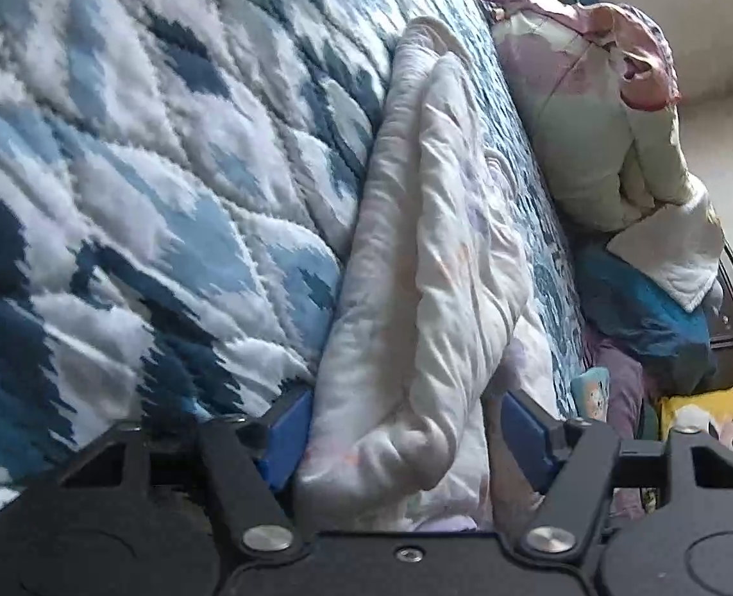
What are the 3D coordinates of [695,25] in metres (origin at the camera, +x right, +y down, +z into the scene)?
(1.283, -1.092, 1.340)

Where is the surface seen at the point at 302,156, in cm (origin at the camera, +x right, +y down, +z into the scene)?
(-2.5, -5.5, 17.9)

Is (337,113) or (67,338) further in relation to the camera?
(337,113)

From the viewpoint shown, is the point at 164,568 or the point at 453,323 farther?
the point at 453,323

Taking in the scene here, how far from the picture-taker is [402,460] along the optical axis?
13.3cm

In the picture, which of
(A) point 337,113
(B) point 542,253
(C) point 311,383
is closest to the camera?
(C) point 311,383

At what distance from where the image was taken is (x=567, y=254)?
3.230ft

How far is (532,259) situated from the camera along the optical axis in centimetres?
60.3

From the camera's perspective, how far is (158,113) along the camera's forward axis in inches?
4.67

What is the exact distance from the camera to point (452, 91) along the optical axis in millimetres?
247

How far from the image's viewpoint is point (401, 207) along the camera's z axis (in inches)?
7.85

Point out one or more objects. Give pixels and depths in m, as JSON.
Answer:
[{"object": "blue-and-white quilt", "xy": [119, 164], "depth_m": 0.106}, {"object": "blue cloth", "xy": [639, 318], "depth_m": 0.970}, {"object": "pale floral quilted garment", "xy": [440, 235], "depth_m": 0.178}]

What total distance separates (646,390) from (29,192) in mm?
1126

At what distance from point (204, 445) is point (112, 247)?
51 millimetres

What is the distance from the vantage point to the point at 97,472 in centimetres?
8.0

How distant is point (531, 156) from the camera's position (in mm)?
906

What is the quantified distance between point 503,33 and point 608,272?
2.025 ft

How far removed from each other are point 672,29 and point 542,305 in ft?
5.396
